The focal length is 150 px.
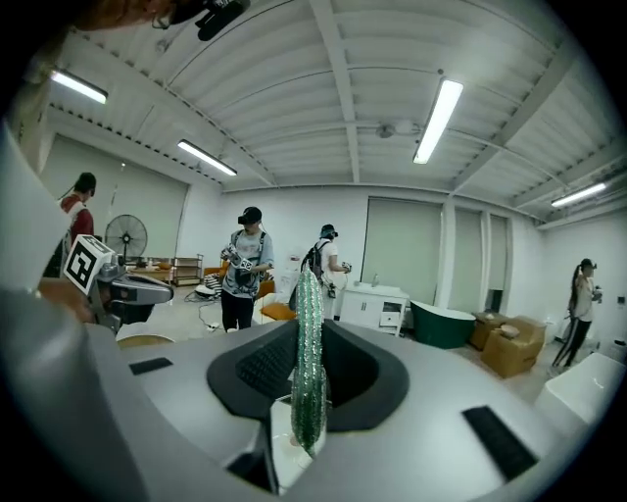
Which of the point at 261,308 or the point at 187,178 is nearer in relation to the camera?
the point at 261,308

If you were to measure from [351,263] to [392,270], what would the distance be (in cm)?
79.1

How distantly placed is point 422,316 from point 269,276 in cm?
296.9

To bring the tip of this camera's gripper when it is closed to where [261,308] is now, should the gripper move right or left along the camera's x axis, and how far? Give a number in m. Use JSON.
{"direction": "left", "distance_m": 0.856}

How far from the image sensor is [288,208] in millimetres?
3193

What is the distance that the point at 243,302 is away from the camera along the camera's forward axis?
1338mm

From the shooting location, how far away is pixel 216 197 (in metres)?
3.634

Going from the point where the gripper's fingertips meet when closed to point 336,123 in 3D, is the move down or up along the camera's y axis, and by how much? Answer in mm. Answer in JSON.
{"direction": "up", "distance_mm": 1553}

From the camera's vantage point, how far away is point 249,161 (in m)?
2.361

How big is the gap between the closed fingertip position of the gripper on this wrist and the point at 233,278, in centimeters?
147.4

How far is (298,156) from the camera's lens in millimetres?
2312

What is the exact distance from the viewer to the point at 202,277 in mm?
3441

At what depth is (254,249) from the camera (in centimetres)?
136.6

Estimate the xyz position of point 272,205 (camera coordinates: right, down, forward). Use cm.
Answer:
(-100.6, -102.9, 331.4)

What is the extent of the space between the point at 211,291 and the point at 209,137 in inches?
110.04

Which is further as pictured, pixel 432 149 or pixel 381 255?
pixel 381 255

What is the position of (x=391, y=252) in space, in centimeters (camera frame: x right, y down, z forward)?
(142.2, 6.1, 259.7)

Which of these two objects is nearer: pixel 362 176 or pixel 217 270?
pixel 362 176

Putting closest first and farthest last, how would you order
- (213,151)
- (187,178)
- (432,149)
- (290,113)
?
(432,149), (290,113), (213,151), (187,178)

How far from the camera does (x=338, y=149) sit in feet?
6.624

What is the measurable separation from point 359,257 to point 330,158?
1.842 m

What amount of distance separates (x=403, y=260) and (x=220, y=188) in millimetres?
4981

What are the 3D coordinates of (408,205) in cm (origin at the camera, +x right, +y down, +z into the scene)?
(181.4, -86.2, 256.6)

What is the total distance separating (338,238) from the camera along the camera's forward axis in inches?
112.07

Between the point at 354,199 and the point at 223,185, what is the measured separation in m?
3.667

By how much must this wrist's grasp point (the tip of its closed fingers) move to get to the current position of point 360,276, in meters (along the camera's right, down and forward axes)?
(0.834, 0.447, 2.560)

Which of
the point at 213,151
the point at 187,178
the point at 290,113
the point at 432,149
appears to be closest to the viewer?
the point at 432,149
